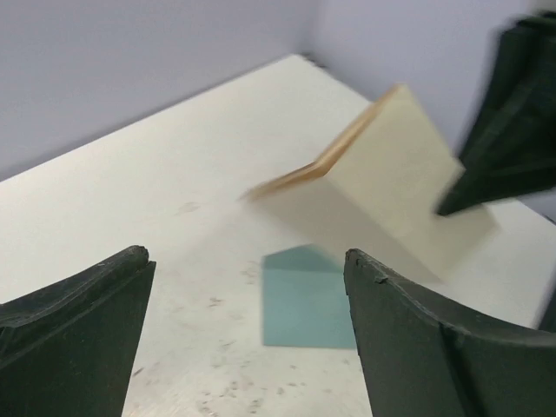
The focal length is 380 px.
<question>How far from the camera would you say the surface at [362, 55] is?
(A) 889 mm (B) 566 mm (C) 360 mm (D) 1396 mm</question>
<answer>A</answer>
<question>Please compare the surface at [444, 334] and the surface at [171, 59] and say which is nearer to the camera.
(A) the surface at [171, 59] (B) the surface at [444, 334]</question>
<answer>B</answer>
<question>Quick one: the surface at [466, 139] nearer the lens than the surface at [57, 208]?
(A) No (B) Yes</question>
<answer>B</answer>
